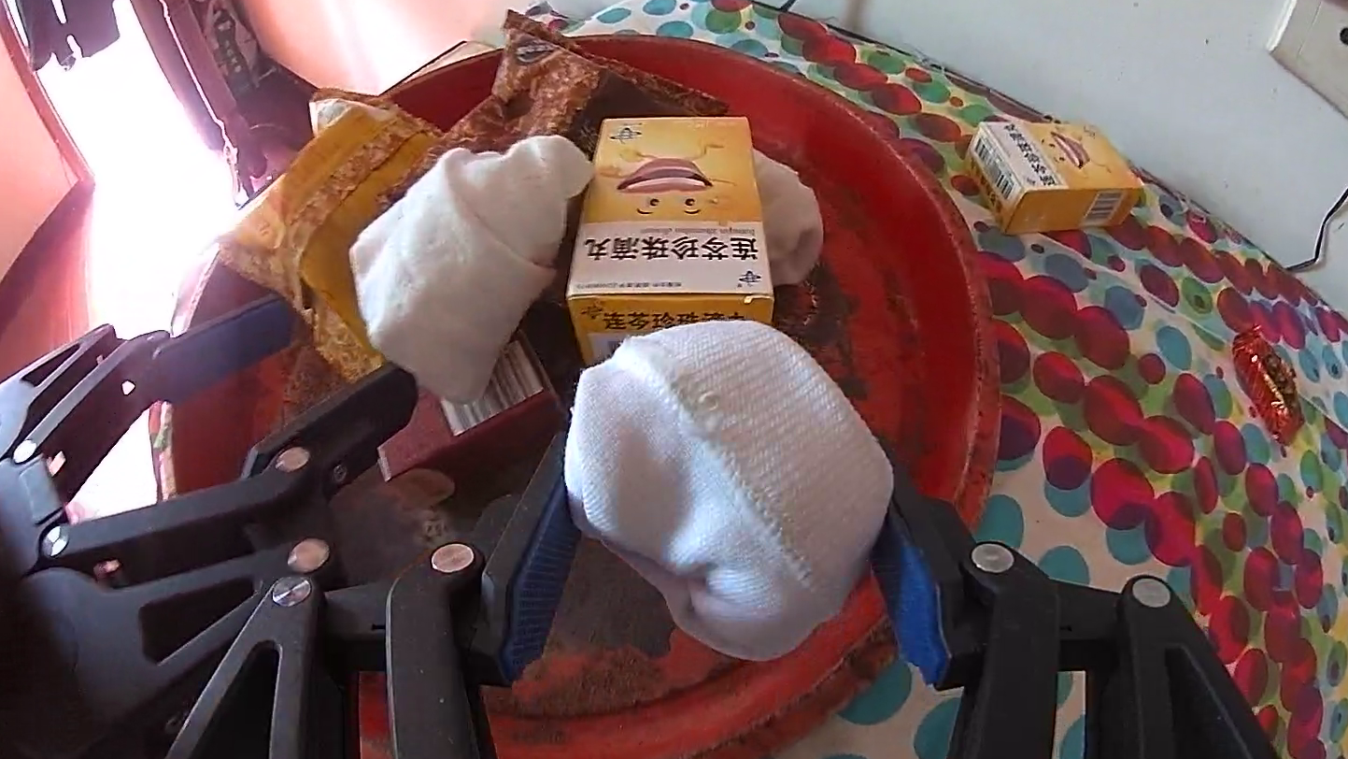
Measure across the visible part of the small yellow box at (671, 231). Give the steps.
Real size ≈ 5.1 cm
Edge pixels: (576, 244), (761, 219)
Size in the image = sqrt((761 - 576)^2 + (244 - 219)^2) = 187 px
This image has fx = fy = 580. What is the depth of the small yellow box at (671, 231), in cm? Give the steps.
Depth = focal length * real size / size in the image = 580 * 5.1 / 187 = 15.8 cm
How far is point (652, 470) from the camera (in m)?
0.087
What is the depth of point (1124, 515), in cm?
16.8
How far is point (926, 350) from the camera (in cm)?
20.9
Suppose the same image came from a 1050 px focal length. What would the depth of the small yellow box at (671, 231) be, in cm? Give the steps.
Depth = focal length * real size / size in the image = 1050 * 5.1 / 187 = 28.6 cm
